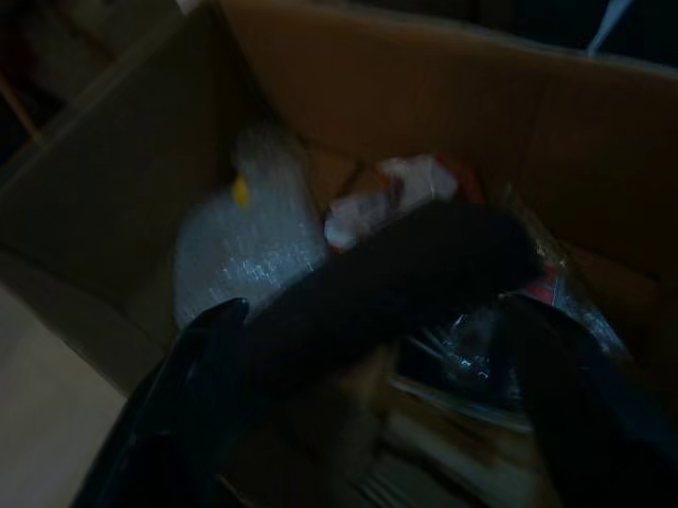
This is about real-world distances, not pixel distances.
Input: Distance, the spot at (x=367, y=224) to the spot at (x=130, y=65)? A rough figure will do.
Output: 238mm
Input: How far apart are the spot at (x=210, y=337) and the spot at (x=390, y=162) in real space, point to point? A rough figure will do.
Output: Around 341mm, point to point.
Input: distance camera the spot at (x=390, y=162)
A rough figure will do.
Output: Somewhere near 402mm.
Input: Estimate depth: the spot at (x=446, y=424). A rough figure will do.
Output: It's roughly 277mm from the lens.
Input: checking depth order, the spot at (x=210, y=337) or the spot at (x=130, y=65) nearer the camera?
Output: The spot at (x=210, y=337) is closest.
